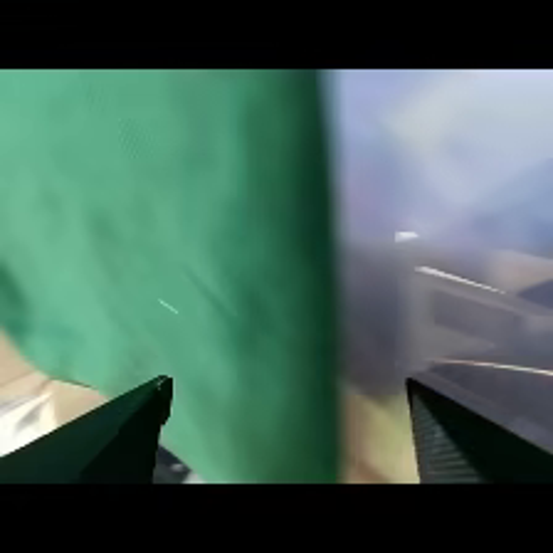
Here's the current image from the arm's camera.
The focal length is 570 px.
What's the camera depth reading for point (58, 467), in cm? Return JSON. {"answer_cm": 10.9}
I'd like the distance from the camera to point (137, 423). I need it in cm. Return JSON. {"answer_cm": 13.8}
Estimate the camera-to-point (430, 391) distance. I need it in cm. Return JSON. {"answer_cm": 15.1}
